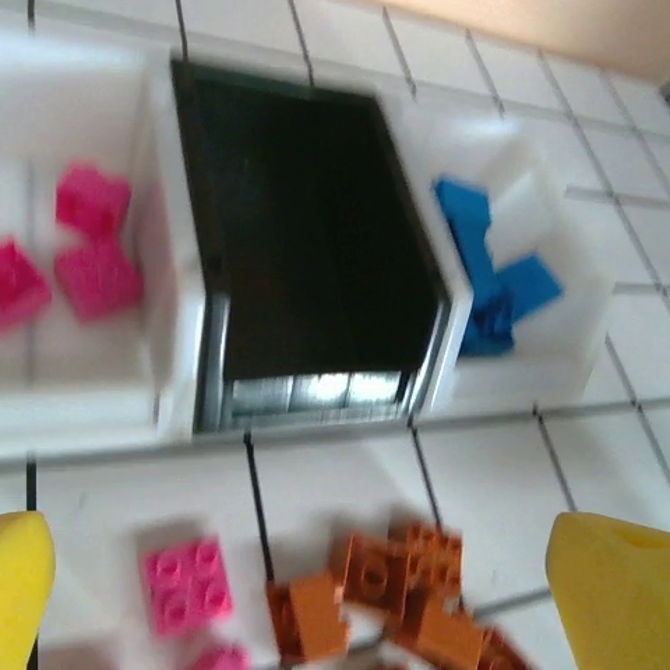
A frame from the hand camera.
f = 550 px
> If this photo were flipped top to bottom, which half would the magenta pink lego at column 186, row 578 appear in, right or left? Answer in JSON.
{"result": "left"}
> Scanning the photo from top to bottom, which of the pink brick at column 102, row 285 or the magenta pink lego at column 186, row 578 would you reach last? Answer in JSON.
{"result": "the magenta pink lego"}
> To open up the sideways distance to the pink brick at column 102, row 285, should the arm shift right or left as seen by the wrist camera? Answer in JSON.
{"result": "right"}
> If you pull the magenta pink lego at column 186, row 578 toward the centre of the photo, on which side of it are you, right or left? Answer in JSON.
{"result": "right"}
